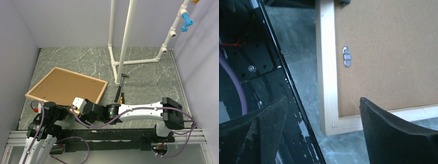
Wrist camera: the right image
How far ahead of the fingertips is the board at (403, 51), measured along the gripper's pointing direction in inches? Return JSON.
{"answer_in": 4.3}

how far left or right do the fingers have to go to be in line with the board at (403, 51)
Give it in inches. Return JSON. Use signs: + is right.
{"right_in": 4.9}

